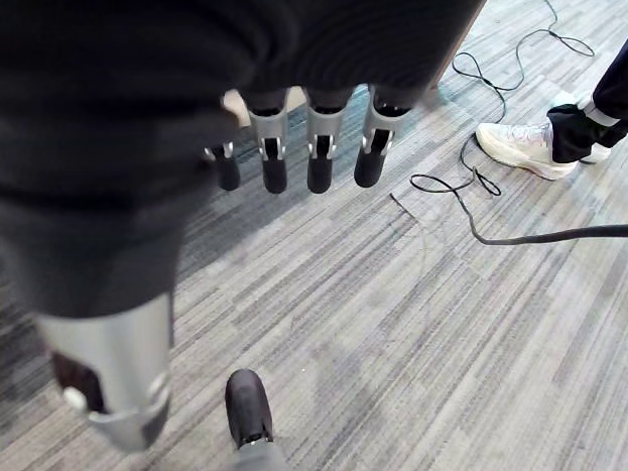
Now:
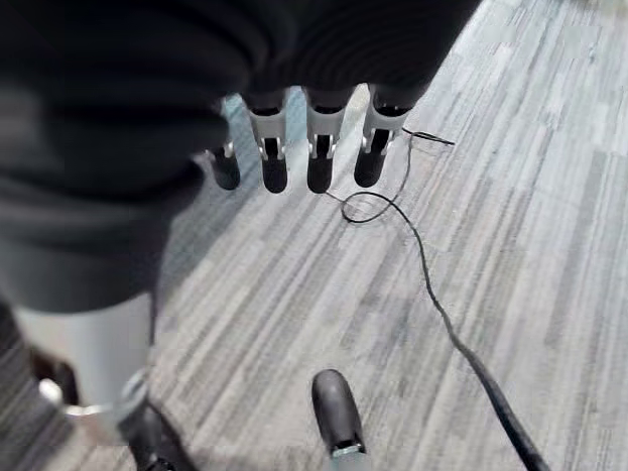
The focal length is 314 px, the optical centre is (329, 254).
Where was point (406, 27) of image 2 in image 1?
on the gripper
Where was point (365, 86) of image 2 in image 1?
on the gripper
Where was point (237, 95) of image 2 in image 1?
on the gripper
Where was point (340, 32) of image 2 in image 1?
on the gripper
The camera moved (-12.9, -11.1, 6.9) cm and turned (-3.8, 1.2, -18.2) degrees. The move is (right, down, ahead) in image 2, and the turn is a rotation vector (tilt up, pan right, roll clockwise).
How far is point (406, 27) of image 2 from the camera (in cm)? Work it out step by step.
Match in image 1: it moves with the camera, so can't triangulate
Depth ~ 6.0 cm
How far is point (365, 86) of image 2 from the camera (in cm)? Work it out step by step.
Match in image 1: it moves with the camera, so can't triangulate
Depth ~ 8.3 cm
